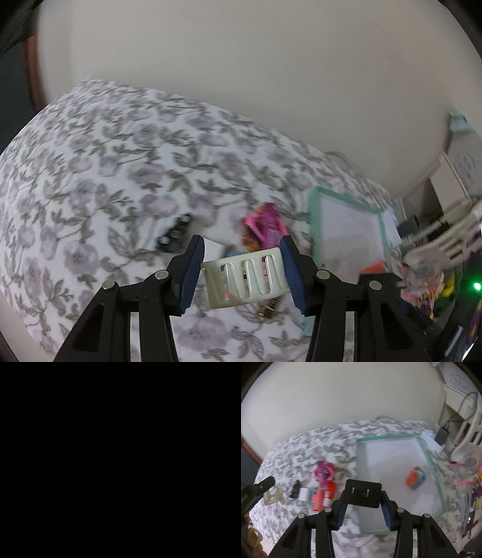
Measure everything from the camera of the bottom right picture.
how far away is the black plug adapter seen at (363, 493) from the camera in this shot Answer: 9.0 cm
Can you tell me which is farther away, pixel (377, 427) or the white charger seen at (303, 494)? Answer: pixel (377, 427)
